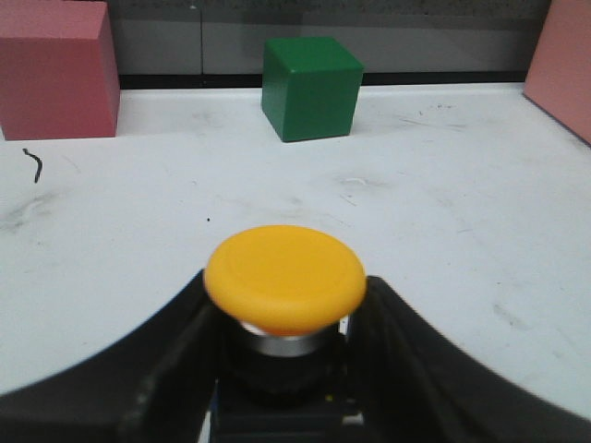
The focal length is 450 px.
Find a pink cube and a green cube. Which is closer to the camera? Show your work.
Pink cube: pixel (58, 68), depth ≈ 24.1 cm
Green cube: pixel (312, 76), depth ≈ 26.6 cm
Depths: 24.1 < 26.6
Closer to the camera: pink cube
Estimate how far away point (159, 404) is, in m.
0.069
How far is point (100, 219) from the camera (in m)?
0.220
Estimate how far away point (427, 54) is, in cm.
37.2
